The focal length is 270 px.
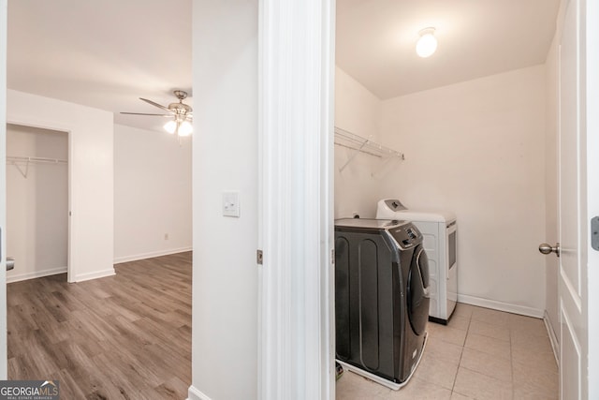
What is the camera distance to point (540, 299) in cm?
248

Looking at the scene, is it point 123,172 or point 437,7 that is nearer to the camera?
point 437,7

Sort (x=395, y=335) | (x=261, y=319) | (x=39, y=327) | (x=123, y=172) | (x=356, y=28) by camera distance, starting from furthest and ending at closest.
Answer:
(x=123, y=172) > (x=39, y=327) > (x=356, y=28) > (x=395, y=335) > (x=261, y=319)

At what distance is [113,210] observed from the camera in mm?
4285

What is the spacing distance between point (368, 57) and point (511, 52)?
1.18m

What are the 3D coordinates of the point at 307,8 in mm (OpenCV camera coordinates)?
(27, -646, 904)

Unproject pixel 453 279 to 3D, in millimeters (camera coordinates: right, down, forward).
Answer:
(1476, 763, 2562)

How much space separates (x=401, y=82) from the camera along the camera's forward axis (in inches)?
110

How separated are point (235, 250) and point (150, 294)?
255 centimetres

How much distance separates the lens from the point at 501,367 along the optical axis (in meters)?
1.79

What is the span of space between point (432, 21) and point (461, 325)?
2442 mm

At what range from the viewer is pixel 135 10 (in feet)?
5.95

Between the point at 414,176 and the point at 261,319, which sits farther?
the point at 414,176

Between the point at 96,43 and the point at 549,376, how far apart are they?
4048 millimetres

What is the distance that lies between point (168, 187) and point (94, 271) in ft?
6.59

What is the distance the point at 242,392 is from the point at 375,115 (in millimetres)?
2933

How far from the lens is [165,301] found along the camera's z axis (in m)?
2.95

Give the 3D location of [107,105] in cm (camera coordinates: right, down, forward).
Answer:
(-257, -126, 357)

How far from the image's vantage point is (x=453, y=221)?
103 inches

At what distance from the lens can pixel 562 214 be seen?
95cm

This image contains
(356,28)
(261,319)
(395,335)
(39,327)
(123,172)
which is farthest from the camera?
(123,172)

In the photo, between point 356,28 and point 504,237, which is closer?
point 356,28

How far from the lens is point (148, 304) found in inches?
112
